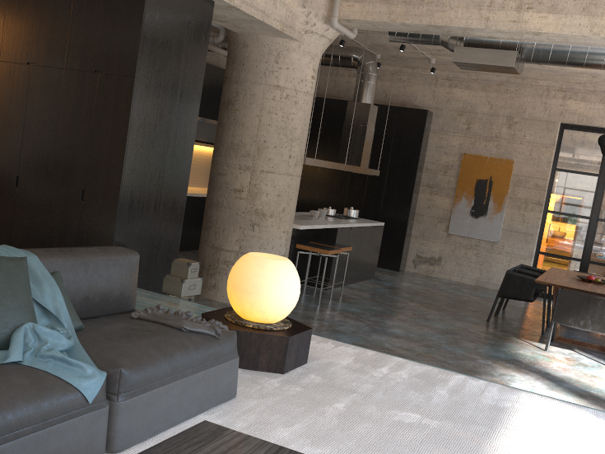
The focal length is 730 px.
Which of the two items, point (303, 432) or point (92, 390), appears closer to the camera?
point (92, 390)

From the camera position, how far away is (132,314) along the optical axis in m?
3.54

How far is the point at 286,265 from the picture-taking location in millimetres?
4454

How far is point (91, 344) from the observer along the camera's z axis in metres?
3.00

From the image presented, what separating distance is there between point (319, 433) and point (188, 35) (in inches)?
159

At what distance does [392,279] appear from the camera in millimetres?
12477

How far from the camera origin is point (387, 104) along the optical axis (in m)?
14.1

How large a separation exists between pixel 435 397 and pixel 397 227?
9.39 m

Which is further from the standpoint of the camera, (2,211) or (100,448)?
(2,211)

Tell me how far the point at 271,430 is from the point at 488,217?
10.6 m

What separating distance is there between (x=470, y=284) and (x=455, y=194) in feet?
5.50

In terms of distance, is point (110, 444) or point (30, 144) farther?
point (30, 144)

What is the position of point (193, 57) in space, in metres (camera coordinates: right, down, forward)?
(-0.97, -1.50, 6.45)

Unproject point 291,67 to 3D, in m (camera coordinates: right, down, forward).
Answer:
(-0.12, -1.77, 8.15)

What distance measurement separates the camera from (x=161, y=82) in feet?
20.0

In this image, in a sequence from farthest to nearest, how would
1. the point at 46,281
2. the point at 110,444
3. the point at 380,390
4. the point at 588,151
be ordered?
the point at 588,151 > the point at 380,390 > the point at 46,281 > the point at 110,444

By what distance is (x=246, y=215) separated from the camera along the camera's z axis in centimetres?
824

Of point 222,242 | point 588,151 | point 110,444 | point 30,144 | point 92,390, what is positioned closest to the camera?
point 92,390

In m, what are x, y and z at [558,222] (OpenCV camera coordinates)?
(4.56, -0.09, 13.15)

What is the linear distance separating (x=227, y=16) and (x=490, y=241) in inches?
306

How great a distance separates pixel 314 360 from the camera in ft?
15.6

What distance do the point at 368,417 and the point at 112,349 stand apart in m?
1.48

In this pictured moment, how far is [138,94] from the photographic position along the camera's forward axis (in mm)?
5842
